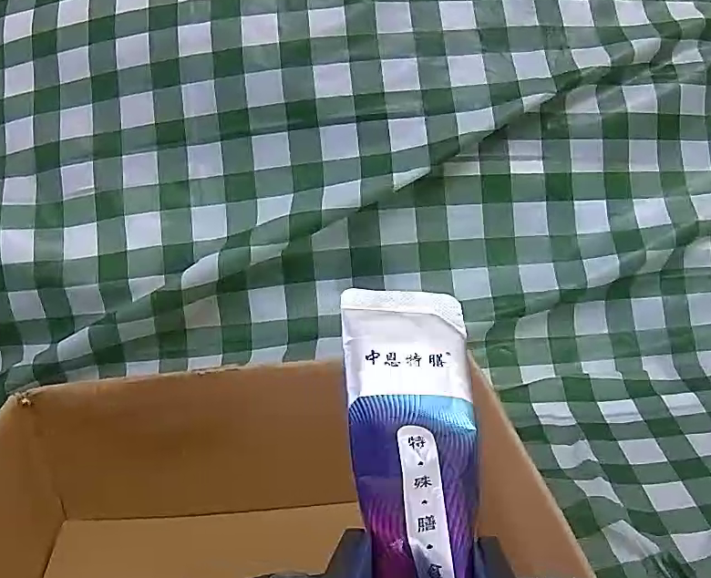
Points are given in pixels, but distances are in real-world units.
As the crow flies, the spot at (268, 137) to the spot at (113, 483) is 338 mm.
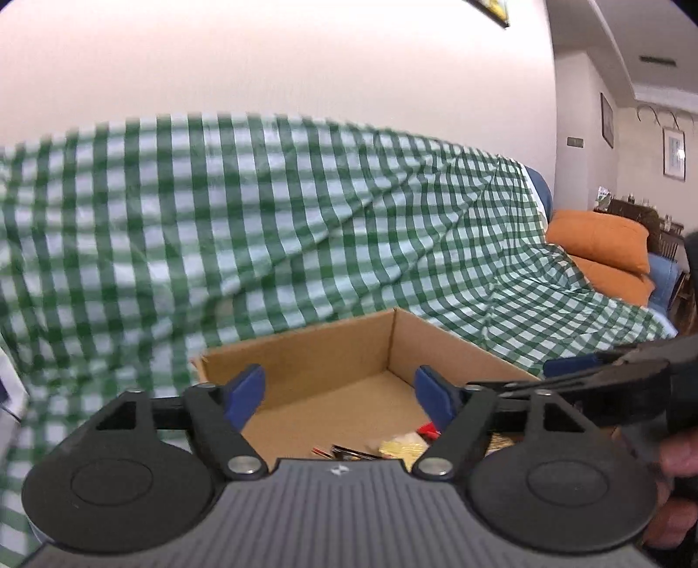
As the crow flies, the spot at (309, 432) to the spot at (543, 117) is 1994 mm.
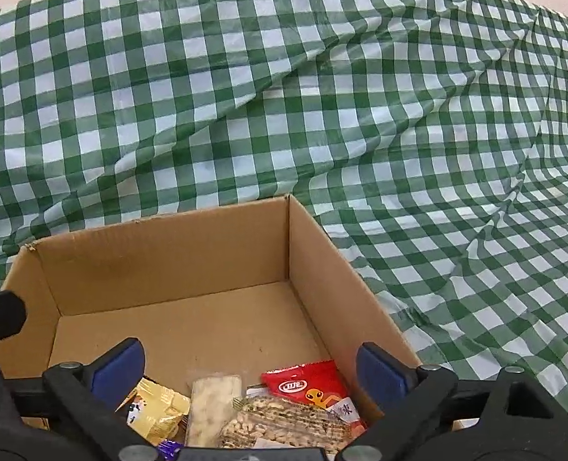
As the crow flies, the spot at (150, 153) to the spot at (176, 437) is 403 mm.
